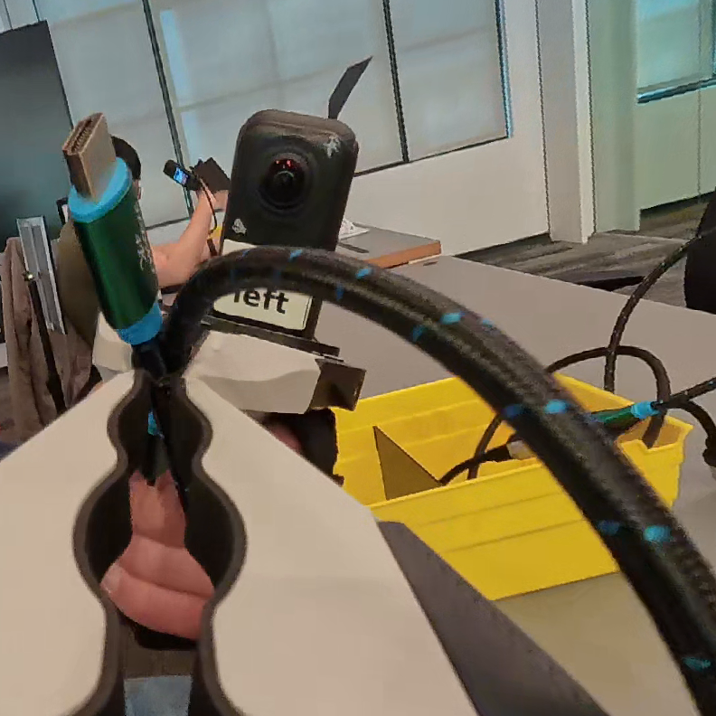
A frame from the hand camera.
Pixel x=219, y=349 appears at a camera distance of 0.174 m.
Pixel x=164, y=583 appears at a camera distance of 0.233 m.
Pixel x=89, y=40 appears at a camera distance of 4.808 m.
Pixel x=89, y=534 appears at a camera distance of 0.087 m.
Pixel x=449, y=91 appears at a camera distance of 5.610 m.
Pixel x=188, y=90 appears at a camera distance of 5.067 m.
